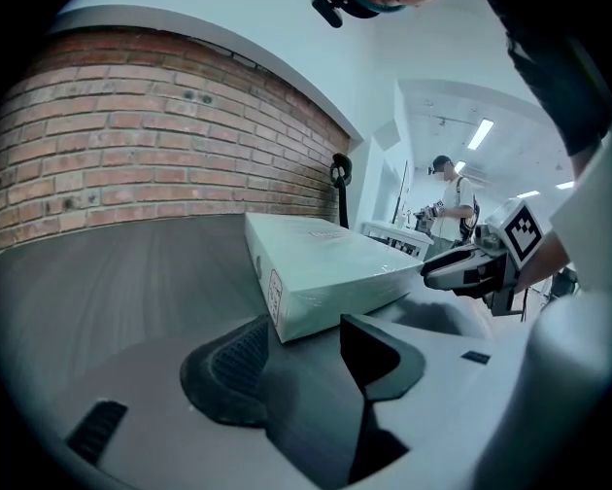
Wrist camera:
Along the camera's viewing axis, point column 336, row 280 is 0.113 meters out.
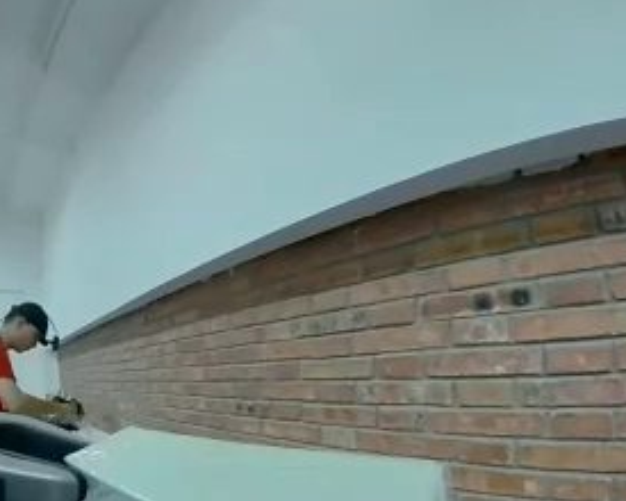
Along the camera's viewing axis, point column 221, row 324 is 1.175 meters out.
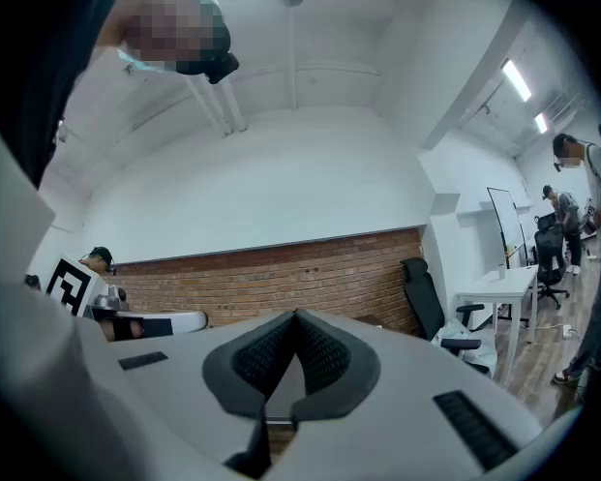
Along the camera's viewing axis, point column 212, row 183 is 1.215 meters out.
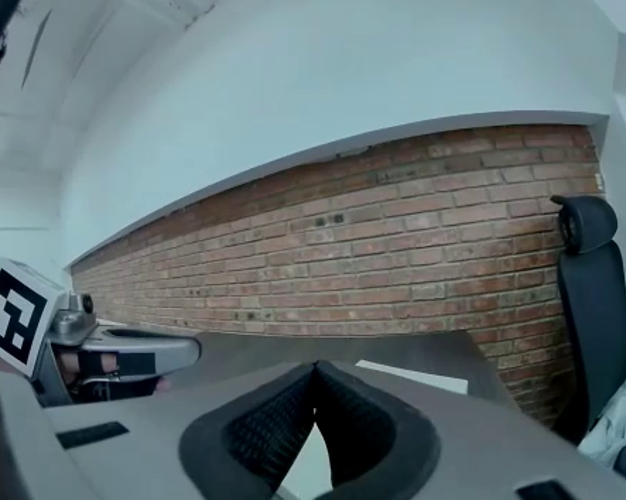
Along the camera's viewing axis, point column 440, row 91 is 0.502 meters out.
